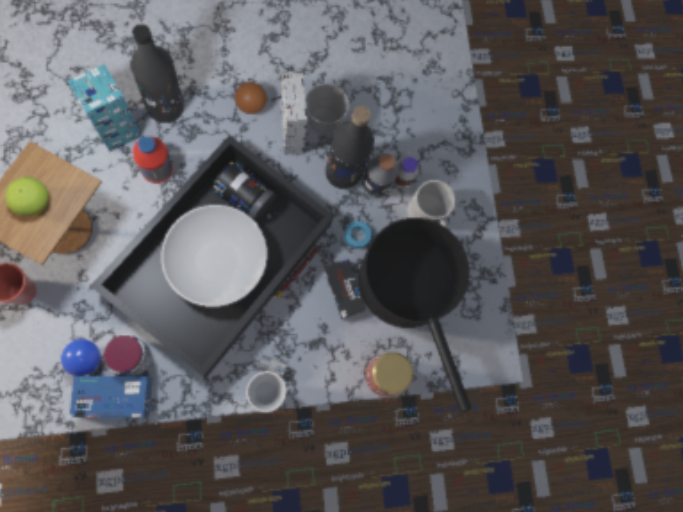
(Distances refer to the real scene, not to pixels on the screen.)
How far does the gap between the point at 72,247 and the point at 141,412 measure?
34.9 centimetres

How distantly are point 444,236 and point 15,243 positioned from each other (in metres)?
0.76

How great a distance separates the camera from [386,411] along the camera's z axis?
2.06 meters

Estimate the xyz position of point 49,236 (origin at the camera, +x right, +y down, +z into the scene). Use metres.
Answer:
(-0.481, -0.034, 1.195)

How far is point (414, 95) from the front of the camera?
5.008 feet

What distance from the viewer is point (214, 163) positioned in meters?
1.39

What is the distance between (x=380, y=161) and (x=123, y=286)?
0.54 metres

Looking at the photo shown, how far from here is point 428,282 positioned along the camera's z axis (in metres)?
1.44

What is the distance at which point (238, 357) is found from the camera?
4.504 feet

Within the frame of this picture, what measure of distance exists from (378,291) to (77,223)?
597 mm

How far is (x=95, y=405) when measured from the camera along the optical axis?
1269 millimetres

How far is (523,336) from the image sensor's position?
214.9 cm

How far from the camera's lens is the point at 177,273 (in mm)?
1365

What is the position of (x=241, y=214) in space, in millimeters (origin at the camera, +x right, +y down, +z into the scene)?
(-191, -80, 1371)

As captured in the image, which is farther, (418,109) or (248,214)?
(418,109)
